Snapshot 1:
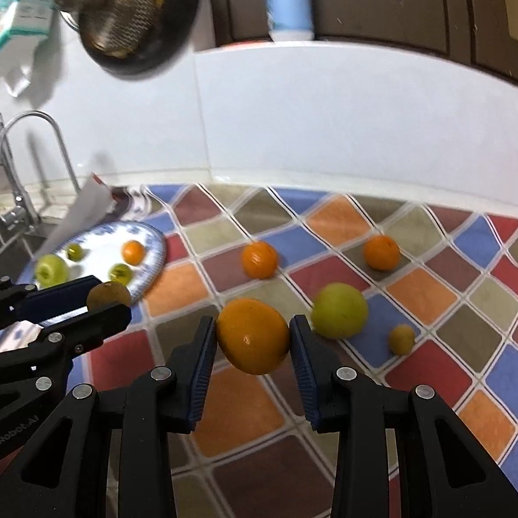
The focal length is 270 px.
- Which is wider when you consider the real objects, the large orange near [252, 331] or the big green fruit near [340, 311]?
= big green fruit
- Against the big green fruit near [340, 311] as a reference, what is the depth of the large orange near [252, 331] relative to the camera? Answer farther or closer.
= closer
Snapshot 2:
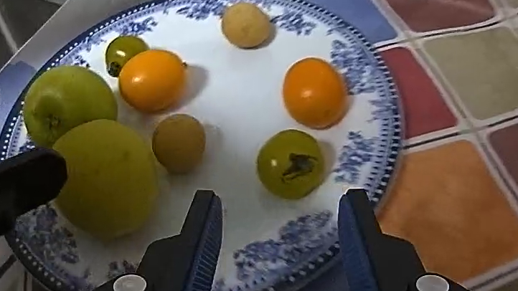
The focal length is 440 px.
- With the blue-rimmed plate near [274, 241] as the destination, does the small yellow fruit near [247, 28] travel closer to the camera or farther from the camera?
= closer
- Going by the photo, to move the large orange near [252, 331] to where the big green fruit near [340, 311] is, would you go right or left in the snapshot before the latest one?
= right
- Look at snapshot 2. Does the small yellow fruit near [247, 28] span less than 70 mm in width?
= Yes.
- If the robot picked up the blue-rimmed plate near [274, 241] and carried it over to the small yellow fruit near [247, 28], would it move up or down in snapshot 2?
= up
